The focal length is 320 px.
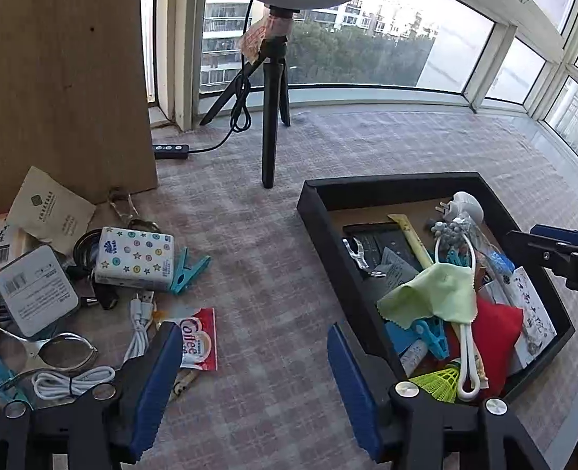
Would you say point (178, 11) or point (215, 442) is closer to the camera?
point (215, 442)

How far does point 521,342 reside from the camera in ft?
0.990

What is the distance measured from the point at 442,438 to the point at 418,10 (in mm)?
770

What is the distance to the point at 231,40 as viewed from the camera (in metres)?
0.436

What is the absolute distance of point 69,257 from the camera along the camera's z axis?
277 mm

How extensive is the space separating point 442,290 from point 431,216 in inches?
6.74

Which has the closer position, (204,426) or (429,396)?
(429,396)

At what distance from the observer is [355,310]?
11.91 inches

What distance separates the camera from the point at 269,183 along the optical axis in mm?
411

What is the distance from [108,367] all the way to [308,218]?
0.266 meters

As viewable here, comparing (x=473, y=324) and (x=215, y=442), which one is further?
(x=473, y=324)

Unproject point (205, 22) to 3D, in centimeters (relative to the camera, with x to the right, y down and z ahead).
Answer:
(-11.4, -31.8, 38.6)

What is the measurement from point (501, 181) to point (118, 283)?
29.46 inches

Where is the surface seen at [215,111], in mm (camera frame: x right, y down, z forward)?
(-107, -186, 442)

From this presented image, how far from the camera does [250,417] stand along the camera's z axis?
0.787 feet

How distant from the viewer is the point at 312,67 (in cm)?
55.7

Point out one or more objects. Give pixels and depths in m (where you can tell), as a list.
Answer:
- Coffee sachet (197, 345): 0.263 m
- switch (170, 149): 0.404 m
- star-print tissue pack (133, 256): 0.269 m
- white cable (74, 380)
- tripod (274, 114): 0.375 m
- grey tin (35, 288): 0.209 m

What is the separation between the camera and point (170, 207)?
359 mm
